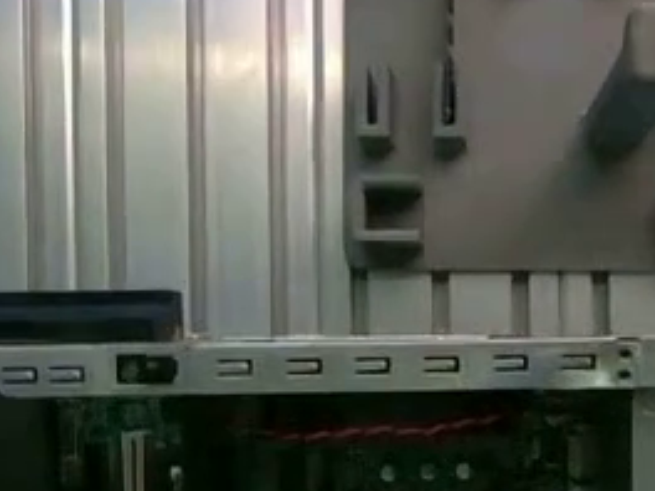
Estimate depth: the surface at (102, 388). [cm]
32.6 cm
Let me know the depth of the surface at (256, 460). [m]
0.472 m
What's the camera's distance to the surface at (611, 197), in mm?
470 mm
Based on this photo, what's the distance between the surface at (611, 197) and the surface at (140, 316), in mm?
237 mm
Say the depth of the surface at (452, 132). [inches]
18.1 in
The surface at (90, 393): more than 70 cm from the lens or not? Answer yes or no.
no
